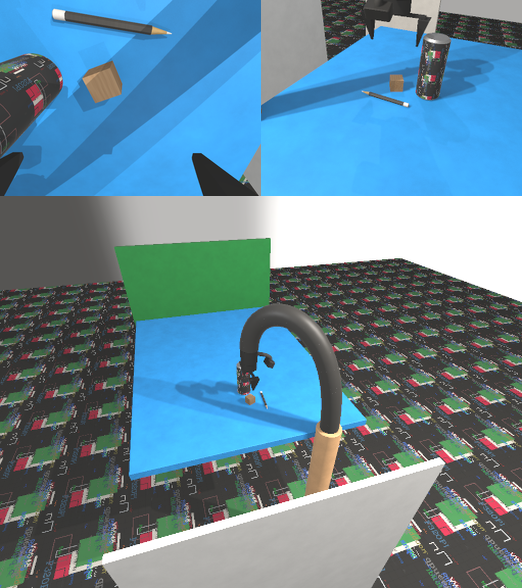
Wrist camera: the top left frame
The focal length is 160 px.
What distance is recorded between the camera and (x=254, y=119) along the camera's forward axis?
20.7 cm

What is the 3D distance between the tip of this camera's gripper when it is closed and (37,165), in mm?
210

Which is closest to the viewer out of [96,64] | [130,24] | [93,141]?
[130,24]

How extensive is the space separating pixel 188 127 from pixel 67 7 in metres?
0.19

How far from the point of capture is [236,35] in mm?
161

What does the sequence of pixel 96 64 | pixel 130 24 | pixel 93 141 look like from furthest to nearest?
pixel 93 141 → pixel 96 64 → pixel 130 24

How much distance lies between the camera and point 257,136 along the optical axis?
0.723 feet

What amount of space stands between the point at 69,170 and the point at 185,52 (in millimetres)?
234

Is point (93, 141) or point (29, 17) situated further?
point (93, 141)

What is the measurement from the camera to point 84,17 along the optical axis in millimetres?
144

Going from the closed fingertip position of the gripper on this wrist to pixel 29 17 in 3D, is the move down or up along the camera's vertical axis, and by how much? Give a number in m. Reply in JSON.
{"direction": "up", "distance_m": 0.108}

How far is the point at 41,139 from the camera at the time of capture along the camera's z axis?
8.55 inches

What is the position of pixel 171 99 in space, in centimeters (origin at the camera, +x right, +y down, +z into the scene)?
(5.0, 0.2, 19.3)

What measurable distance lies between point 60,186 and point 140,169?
13.7 centimetres

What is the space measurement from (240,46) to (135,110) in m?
0.13

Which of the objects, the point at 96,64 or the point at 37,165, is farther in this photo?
the point at 37,165

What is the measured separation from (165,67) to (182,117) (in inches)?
2.78

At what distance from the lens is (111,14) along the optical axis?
0.494 ft

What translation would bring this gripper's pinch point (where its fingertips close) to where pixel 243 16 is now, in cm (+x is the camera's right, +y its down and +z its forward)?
(12.1, -11.0, 6.4)

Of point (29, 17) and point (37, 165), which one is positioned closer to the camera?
point (29, 17)

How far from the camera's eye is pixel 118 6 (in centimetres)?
14.8

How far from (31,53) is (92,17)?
2.85 inches

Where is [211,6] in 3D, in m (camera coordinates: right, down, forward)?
(0.076, -0.085, 0.149)

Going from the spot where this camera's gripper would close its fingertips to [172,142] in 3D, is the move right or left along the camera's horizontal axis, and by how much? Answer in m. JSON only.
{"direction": "right", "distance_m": 0.071}

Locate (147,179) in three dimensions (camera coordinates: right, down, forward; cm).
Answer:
(2.7, 13.2, 25.8)

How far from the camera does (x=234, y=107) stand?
0.20 m

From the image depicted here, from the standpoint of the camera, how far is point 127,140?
220mm
